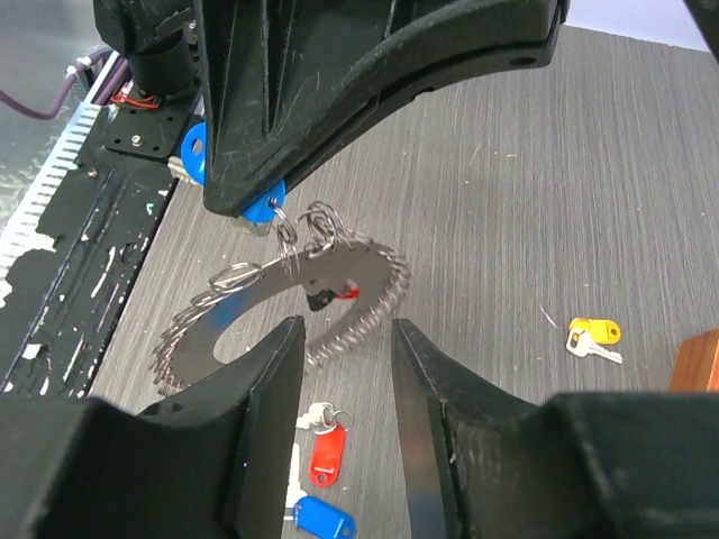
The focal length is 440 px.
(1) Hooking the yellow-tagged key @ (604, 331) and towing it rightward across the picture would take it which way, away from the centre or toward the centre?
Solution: away from the centre
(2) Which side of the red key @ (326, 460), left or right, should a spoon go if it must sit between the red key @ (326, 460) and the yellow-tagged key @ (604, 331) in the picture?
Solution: right
